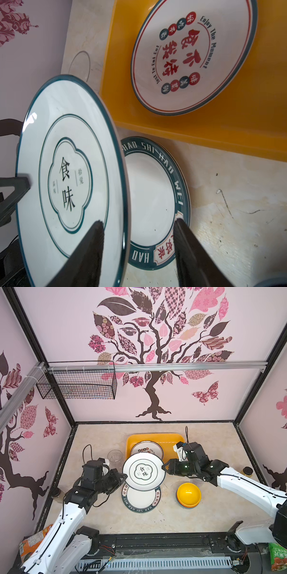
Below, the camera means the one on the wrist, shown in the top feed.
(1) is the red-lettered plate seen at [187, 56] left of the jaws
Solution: No
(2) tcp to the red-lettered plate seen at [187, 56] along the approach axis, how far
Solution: 8.3 in
